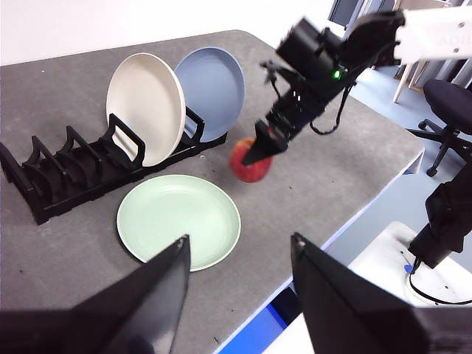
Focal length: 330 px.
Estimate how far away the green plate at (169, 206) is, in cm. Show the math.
Actual size ~ 20.0 cm
Edges: (119, 209), (239, 232)
Apparent size = sqrt((239 - 119)**2 + (232 - 209)**2) = 122 px
Depth = focal length * actual size / apparent size = 330 * 20.0 / 122 = 54.1 cm
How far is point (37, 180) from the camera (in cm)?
54.8
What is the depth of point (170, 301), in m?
0.103
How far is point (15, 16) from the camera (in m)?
0.739
